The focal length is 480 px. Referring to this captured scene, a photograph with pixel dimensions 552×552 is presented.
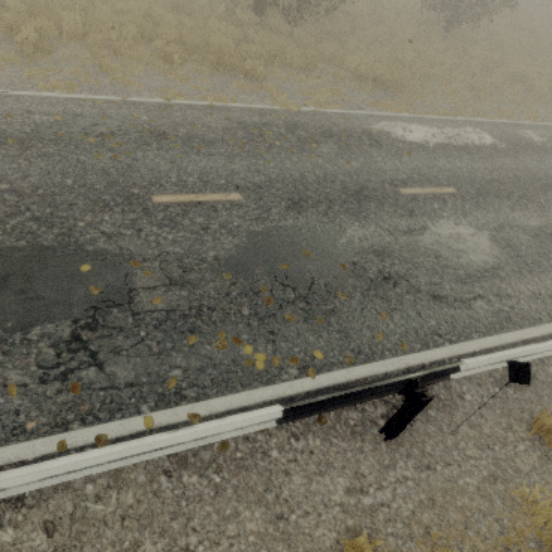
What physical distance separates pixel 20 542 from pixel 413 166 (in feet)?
33.2

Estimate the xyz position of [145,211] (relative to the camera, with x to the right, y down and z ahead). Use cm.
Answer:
(-196, -92, 708)

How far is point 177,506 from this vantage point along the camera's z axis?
427cm

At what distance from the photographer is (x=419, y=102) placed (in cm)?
1553

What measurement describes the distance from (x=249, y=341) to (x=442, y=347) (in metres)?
2.90

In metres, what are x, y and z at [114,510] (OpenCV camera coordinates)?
(-1.49, 2.16, 4.04)

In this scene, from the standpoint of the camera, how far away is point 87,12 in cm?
1212

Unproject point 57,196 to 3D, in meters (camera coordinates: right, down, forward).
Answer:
(-3.15, -1.11, 6.72)

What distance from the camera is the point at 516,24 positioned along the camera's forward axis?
28597mm

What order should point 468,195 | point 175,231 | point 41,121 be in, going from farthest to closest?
point 468,195 > point 41,121 > point 175,231

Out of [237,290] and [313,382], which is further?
[237,290]

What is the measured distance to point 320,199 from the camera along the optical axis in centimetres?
886

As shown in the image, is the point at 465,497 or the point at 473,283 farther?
the point at 473,283

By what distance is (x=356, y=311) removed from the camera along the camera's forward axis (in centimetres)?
693

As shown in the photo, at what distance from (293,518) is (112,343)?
2689 mm

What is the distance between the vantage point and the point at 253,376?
553 cm

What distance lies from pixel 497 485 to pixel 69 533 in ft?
15.6

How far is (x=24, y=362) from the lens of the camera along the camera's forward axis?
4.66 metres

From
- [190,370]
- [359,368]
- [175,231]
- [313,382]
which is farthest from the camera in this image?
[175,231]

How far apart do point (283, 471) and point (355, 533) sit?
92cm

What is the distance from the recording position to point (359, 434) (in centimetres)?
558

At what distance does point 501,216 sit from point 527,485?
6178mm

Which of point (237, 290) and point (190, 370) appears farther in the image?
point (237, 290)
